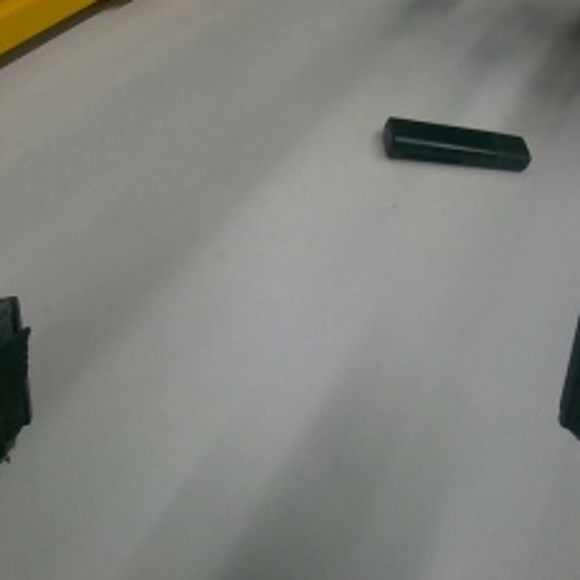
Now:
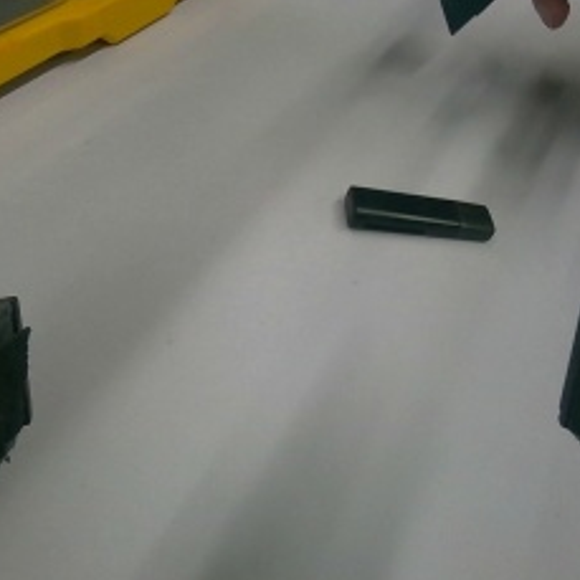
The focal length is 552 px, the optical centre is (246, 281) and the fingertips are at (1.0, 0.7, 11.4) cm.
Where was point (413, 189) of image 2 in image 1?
[451, 121]
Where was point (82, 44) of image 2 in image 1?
out of view
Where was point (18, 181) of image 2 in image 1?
[72, 113]
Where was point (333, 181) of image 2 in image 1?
[369, 114]
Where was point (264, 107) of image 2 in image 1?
[300, 48]
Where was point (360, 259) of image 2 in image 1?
[398, 190]
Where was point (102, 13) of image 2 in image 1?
out of view
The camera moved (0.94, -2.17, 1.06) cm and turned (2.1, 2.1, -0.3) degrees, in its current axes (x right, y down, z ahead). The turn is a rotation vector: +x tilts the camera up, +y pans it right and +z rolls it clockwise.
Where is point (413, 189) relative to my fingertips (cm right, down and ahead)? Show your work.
In image 1: (451, 121)
Lens distortion: small
Without the rotation = (451, 121) rotated by (-2.1, -2.1, 0.3) degrees = (427, 146)
Shift in y = 146 − 189 = -43 px
Pixels from centre = 146 − 281 = -135 px
Depth = (focal length × move down − pixels from centre × move ahead) / shift = (552 × (-2.17) − (-135) × 1.06) / (-43) = (-1197.84 − (-143.1)) / (-43) = -1054.74 / (-43) = 24.5 cm
Right of the camera = (x − centre x) × depth / focal length = (413 − 246) × 24.5 / 552 = 7.4 cm
Down from the camera = (y − centre y) × depth / focal length = (189 − 281) × 24.5 / 552 = -4.1 cm
From the fingertips = (right, down, depth) − fingertips = (7.4, -4.1, 24.5) − (1.0, 0.7, 11.4) = (6.4, -4.8, 13.1) cm
Would closing now pinch that exact spot? no
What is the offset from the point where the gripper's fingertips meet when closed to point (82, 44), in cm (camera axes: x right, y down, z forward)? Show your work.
In image 1: out of view, so can't triangulate
Depth ≈ 26.4 cm
Right of the camera = (x − centre x) × depth / focal length = (82 − 246) × 26.4 / 552 = -7.8 cm
Down from the camera = (y − centre y) × depth / focal length = (44 − 281) × 26.4 / 552 = -11.3 cm
From the fingertips = (right, down, depth) − fingertips = (-7.8, -11.3, 26.4) − (1.0, 0.7, 11.4) = (-8.8, -12.0, 15.0) cm
Would closing now pinch that exact spot? no
